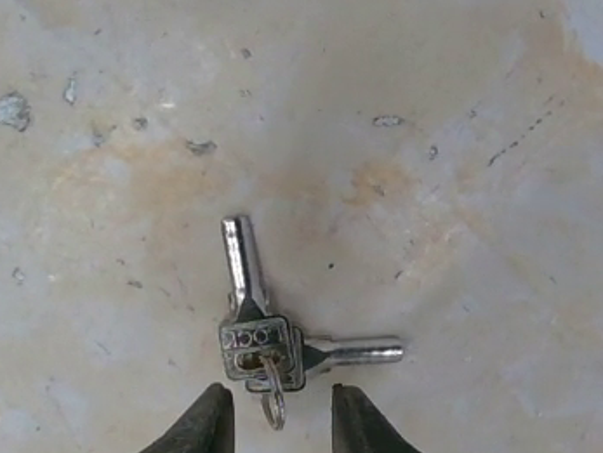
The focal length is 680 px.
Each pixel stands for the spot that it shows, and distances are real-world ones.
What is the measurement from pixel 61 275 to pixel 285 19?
0.080 m

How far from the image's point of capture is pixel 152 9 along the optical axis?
152 millimetres

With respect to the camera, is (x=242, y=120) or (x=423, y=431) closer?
(x=242, y=120)

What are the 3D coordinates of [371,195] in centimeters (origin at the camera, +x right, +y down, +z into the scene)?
(1.6, -0.7, 16.3)

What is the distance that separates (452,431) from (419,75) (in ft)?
0.305

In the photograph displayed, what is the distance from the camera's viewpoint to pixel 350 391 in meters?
0.133

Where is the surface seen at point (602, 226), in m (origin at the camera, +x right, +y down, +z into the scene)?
(0.073, 0.000, 0.166)

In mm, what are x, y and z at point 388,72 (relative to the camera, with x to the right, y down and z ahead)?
(19, -34, 156)

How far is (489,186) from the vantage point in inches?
6.41

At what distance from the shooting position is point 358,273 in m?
0.168

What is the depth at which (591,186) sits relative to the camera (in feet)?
0.536

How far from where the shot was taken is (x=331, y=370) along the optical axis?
174 mm

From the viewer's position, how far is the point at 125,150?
15.9 centimetres

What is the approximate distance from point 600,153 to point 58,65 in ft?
0.410

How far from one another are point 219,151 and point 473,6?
6.4 centimetres

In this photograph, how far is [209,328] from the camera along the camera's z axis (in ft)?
0.560

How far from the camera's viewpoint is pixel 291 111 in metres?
0.158

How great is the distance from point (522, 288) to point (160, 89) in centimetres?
9.9

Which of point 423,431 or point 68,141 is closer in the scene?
point 68,141

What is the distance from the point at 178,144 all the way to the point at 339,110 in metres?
0.038
